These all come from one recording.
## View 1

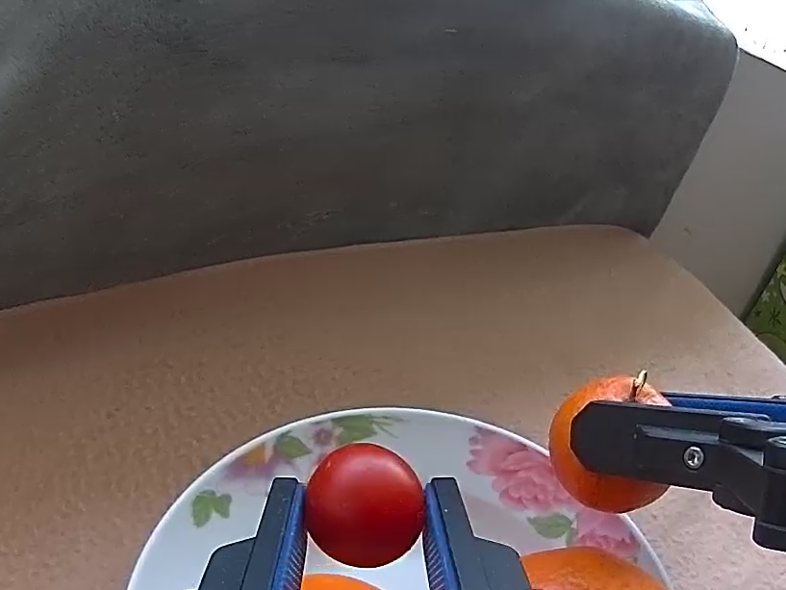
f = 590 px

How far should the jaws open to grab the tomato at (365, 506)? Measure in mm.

24 mm

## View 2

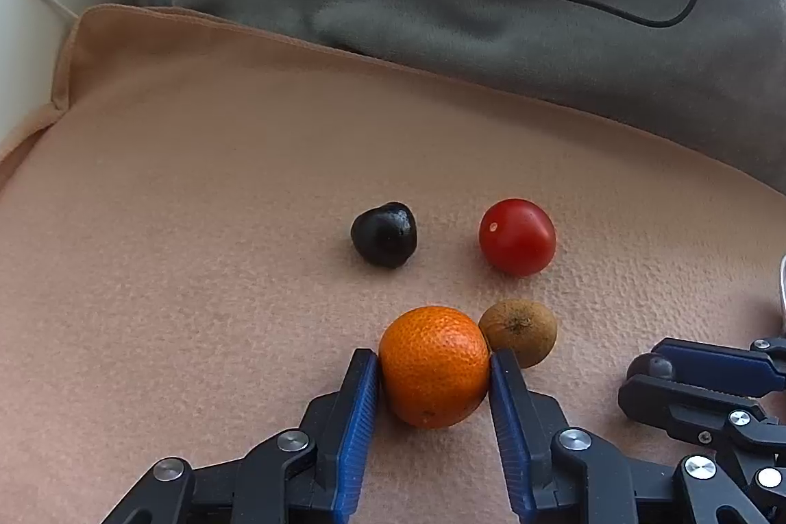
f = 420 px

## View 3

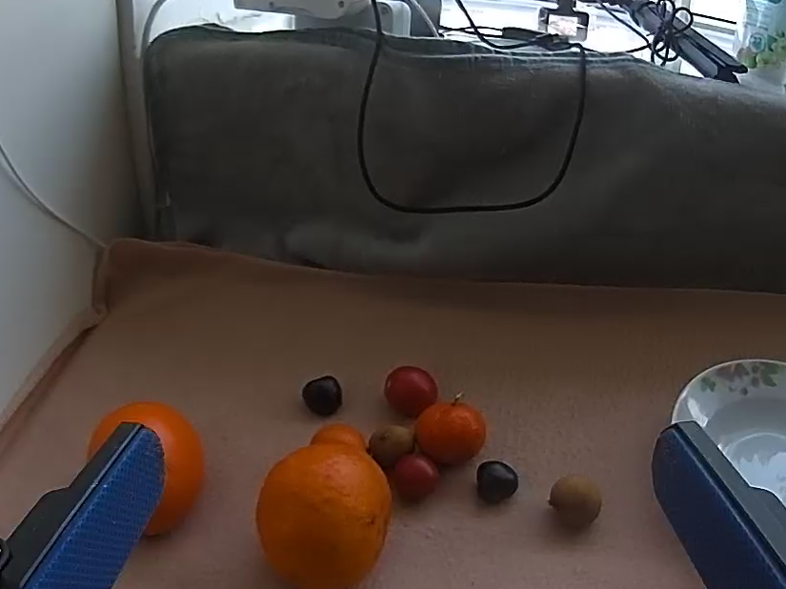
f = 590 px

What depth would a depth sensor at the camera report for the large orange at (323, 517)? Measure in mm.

228 mm

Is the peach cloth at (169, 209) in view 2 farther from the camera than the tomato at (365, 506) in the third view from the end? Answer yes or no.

yes

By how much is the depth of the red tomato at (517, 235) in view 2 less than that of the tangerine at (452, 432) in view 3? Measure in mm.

157 mm

